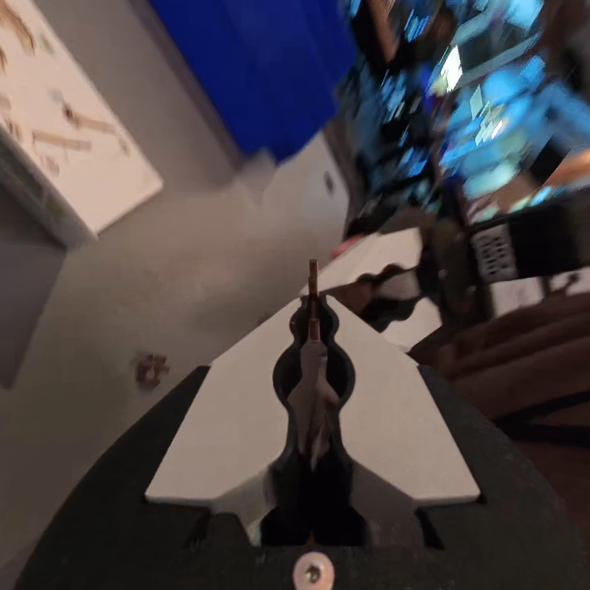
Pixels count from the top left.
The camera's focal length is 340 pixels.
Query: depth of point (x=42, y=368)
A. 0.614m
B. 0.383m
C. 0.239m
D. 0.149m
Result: D. 0.149m
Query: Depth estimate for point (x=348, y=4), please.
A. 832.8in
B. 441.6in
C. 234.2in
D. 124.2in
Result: D. 124.2in
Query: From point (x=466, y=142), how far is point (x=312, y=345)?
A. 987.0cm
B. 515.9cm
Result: B. 515.9cm
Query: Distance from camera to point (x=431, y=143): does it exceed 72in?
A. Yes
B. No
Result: A. Yes
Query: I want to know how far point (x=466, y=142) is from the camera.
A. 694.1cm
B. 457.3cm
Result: B. 457.3cm
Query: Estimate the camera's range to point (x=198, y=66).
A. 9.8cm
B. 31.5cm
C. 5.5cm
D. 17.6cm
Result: B. 31.5cm
